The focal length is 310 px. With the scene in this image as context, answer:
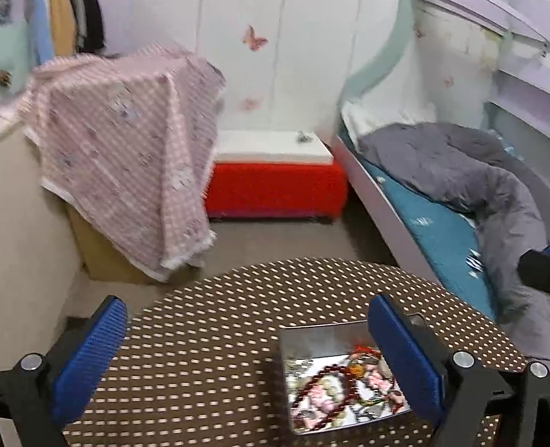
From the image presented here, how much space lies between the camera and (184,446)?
203mm

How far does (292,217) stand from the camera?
1.648 m

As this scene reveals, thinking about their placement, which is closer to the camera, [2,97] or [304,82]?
[2,97]

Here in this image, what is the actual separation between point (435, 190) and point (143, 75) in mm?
1110

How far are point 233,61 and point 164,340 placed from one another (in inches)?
55.80

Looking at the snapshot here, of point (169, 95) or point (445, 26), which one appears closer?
point (169, 95)

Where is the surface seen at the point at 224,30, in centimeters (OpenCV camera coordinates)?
(-22.6, -92.1, 126.2)

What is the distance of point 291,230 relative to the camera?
1.573 m

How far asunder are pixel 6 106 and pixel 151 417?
0.948 meters

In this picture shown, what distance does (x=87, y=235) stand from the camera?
3.268 feet

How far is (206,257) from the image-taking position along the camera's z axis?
1.345 m

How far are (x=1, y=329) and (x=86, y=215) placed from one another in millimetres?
497

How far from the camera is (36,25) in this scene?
0.624 m

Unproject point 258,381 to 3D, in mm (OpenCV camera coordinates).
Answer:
(-13, 150, 267)

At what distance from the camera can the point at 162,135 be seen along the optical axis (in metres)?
0.805

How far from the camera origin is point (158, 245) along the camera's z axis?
0.986 m

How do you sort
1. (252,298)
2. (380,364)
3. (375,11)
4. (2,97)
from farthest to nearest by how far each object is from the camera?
(375,11), (2,97), (252,298), (380,364)

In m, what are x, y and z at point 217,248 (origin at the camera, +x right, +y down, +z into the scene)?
(-0.263, 0.114, 1.399)

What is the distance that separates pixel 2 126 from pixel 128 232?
1.787 feet

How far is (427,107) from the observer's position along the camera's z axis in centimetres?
164.2

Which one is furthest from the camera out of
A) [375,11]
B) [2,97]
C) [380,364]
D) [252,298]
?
[375,11]

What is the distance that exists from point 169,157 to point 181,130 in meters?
0.082

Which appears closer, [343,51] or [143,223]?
[143,223]
